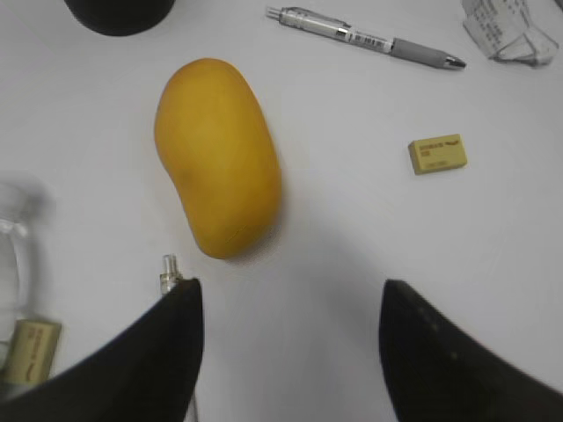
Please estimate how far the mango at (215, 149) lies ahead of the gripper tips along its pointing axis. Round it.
0.12 m
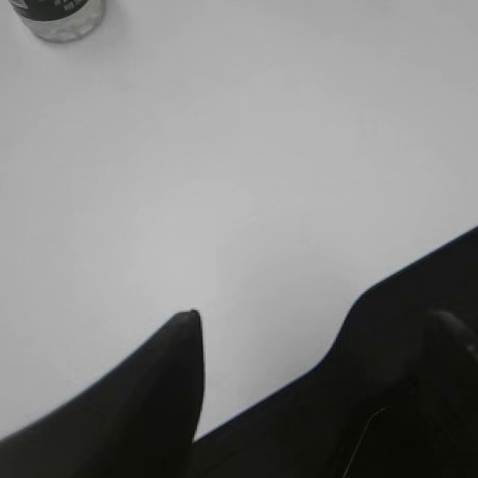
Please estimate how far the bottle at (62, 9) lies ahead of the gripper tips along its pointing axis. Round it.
0.28 m
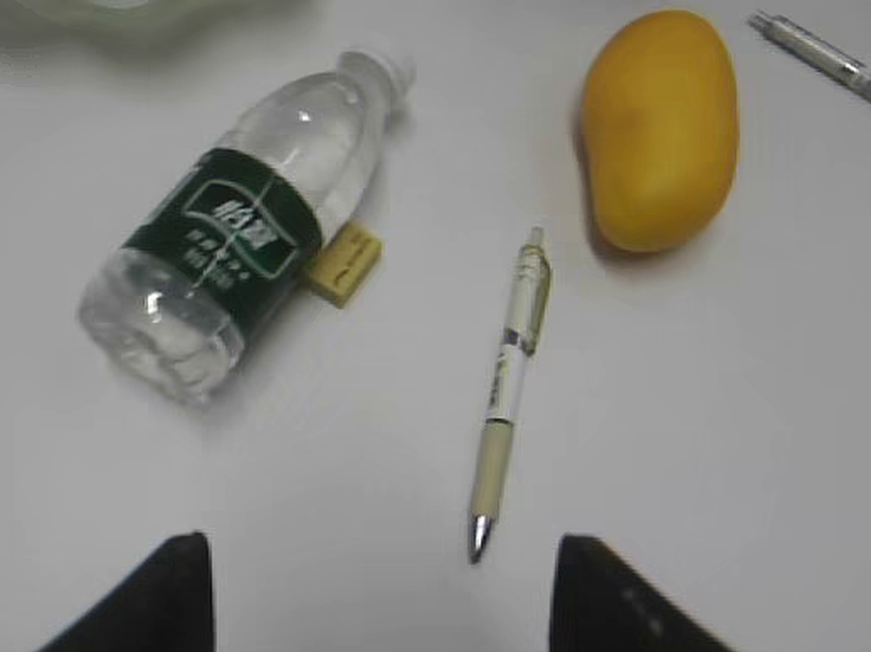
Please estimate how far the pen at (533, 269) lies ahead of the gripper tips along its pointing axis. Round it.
0.24 m
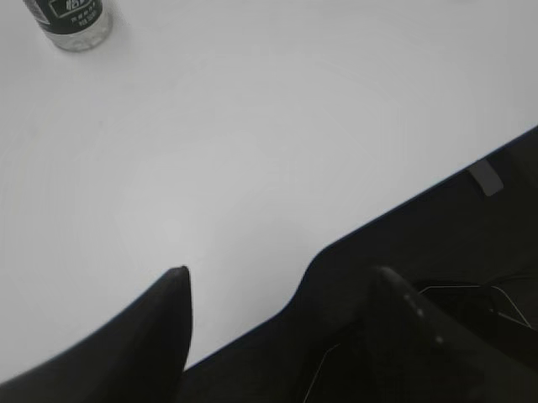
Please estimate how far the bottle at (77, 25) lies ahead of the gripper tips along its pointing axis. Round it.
0.28 m
